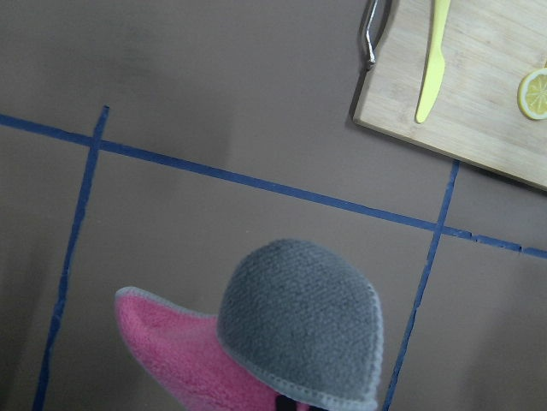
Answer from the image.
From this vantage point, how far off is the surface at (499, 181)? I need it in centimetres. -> It's roughly 49.9 cm from the lens.
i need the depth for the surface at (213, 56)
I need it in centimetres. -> Roughly 40.8 cm from the viewpoint.
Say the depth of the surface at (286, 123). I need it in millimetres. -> Roughly 433 mm from the viewpoint.
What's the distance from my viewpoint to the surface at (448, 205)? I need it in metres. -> 0.487 m from the camera.
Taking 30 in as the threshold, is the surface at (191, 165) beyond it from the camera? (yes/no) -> no
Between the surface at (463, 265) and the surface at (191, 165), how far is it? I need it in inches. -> About 14.1 in apart.
